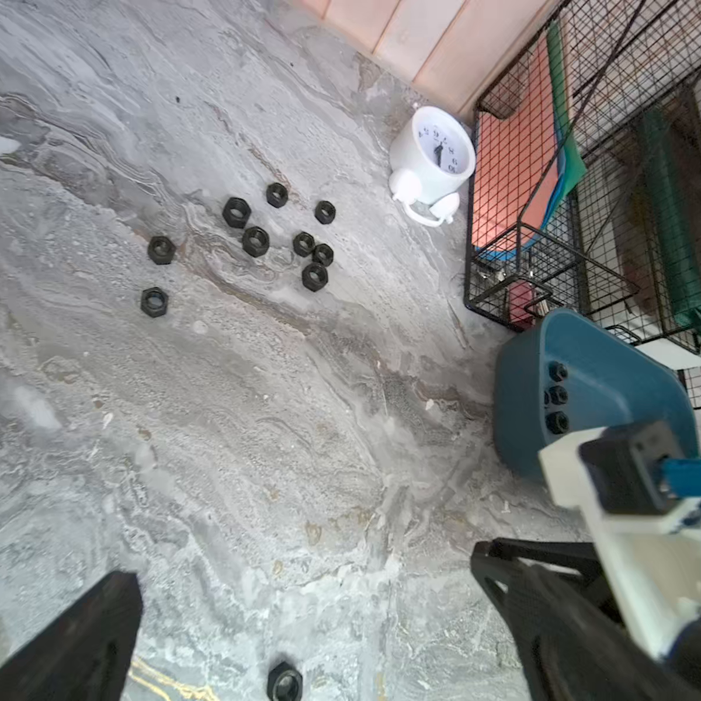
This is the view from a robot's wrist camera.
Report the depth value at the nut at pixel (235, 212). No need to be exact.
33 cm
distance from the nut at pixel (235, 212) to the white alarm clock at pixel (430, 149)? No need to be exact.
23 cm
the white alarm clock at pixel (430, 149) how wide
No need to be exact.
9 cm
